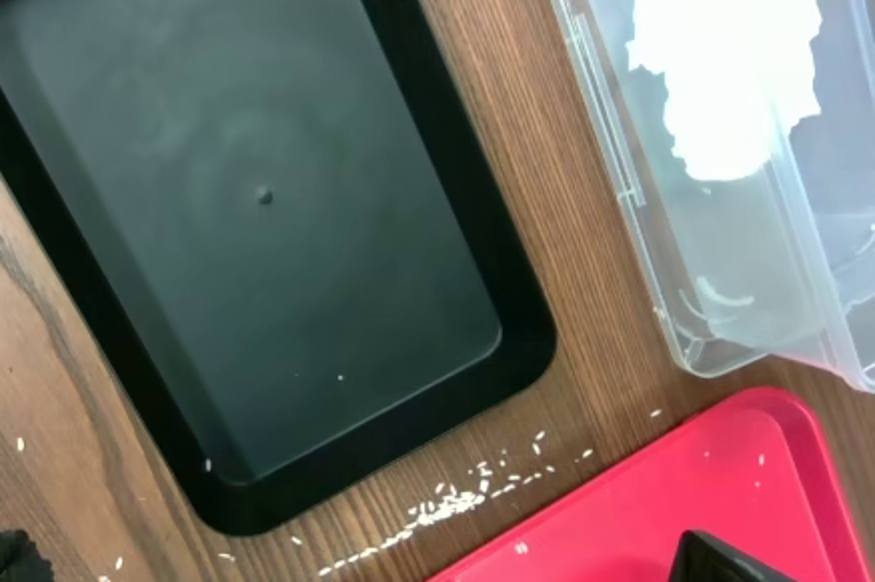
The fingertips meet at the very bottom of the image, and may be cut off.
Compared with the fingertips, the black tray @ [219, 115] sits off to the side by 6.6 centimetres to the left.
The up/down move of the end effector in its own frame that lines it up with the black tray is 3.2 centimetres up.
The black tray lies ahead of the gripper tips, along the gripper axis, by 24.6 centimetres.
